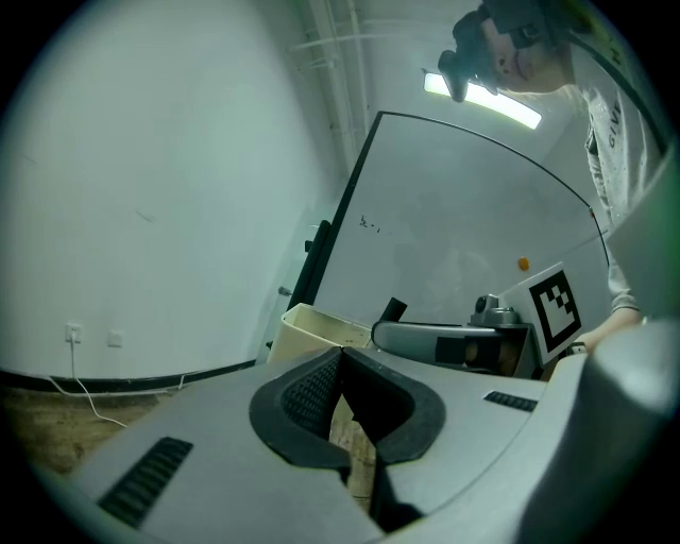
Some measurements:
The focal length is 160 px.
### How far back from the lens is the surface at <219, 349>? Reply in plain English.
125.6 cm.

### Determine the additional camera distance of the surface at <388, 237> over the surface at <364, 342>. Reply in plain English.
by 10.9 cm

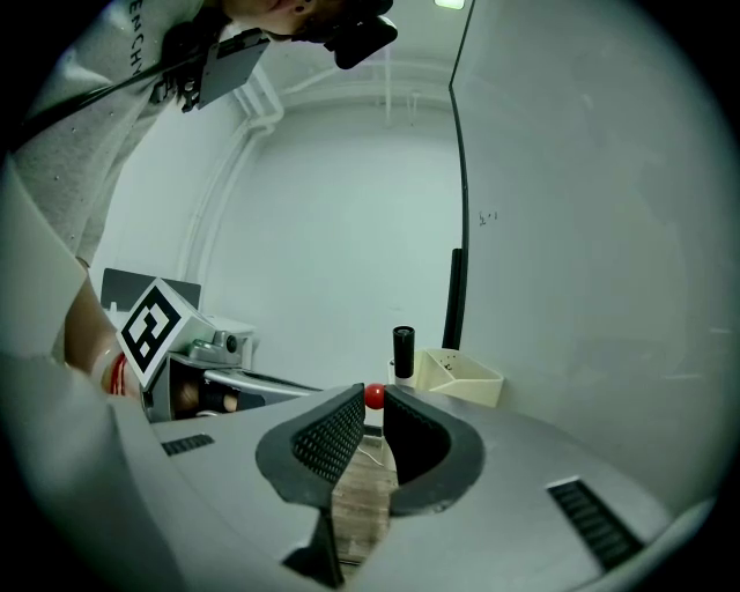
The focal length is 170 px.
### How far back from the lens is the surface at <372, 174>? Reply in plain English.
143.9 cm.

